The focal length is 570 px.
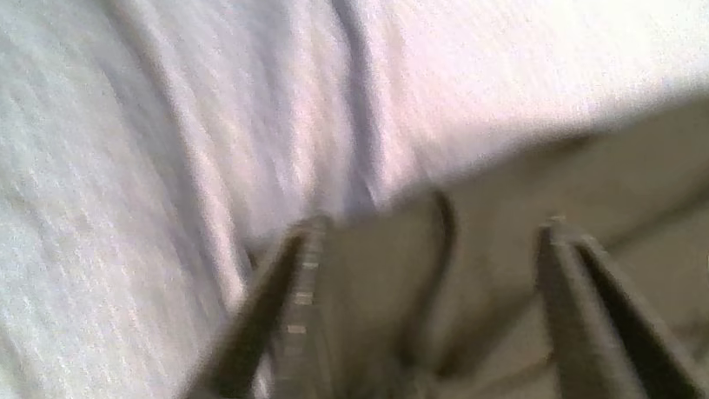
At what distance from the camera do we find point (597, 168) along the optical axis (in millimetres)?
305

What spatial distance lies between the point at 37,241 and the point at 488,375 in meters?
0.184

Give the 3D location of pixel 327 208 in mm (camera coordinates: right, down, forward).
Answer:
(-11, 4, 244)

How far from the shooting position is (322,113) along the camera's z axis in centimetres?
24.6

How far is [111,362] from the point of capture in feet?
0.674

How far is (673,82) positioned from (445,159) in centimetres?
19.0

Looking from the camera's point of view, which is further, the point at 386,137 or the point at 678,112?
the point at 678,112

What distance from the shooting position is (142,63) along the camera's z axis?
0.222 metres

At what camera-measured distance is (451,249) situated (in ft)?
0.821

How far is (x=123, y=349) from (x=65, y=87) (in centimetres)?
9.7

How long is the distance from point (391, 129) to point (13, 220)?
149 millimetres

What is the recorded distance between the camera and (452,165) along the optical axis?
0.906 feet

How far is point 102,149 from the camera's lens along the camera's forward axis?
214mm

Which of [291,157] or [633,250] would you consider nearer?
[291,157]

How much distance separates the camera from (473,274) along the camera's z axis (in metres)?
0.256

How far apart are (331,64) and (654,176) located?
0.674 feet

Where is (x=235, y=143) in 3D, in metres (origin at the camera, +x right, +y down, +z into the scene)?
(-0.046, -0.021, 0.228)

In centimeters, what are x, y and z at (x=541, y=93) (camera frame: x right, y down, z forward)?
(10.2, -5.7, 30.9)

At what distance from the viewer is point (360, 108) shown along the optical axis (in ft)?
0.831

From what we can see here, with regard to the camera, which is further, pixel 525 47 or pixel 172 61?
pixel 525 47

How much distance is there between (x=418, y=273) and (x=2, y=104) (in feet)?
0.553
